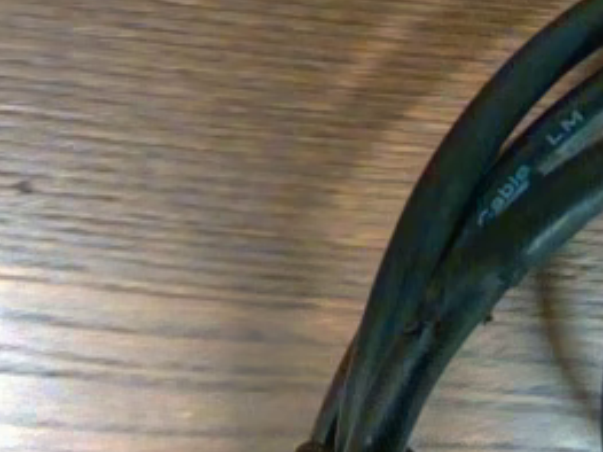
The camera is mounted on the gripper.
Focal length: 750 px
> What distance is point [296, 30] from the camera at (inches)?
Estimated at 4.1 in.
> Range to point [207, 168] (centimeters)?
Looks like 11.4 cm.
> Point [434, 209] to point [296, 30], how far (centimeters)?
Estimated: 3.3 cm.
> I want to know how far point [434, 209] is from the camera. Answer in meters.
0.092 m, roughly.
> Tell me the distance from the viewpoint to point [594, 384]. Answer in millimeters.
About 114 mm.
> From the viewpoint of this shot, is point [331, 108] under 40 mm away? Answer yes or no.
No
